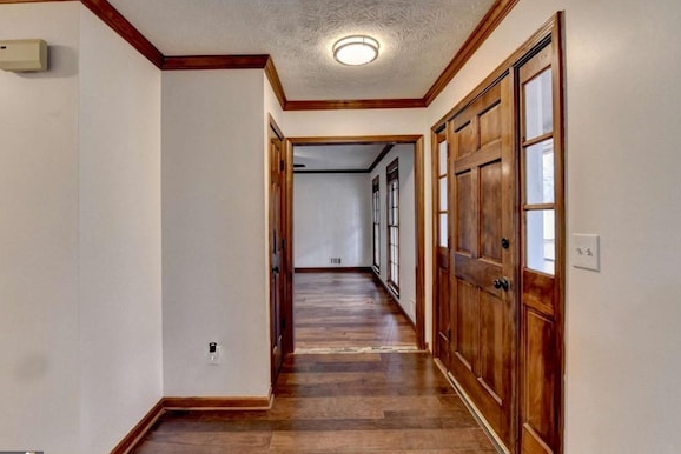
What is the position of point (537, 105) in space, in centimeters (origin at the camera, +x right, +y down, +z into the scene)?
(91, -57, 155)

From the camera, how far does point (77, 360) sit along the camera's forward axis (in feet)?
5.19

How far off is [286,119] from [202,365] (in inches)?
85.7

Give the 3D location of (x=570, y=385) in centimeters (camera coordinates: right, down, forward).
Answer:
(89, 61, 130)

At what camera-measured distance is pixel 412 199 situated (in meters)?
3.79

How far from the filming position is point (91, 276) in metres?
1.65

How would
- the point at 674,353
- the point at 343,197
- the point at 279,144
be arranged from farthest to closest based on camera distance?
the point at 343,197
the point at 279,144
the point at 674,353

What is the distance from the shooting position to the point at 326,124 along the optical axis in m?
3.18

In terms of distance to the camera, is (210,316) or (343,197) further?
(343,197)

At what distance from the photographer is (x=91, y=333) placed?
165 centimetres

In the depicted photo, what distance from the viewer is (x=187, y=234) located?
233cm

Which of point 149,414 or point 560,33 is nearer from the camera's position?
point 560,33

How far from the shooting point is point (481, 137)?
208 cm

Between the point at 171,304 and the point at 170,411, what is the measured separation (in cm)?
73

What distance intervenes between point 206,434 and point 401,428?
46.7 inches

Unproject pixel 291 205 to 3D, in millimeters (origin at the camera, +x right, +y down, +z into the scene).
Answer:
(-450, -205, 3139)

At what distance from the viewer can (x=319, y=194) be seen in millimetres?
7906

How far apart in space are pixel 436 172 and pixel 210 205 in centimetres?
188

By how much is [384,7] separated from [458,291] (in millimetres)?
1906

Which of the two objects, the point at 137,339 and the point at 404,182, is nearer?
the point at 137,339

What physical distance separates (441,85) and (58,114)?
246 cm

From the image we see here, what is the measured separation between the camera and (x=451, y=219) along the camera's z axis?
259cm

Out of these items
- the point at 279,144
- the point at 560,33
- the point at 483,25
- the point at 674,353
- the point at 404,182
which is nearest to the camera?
the point at 674,353
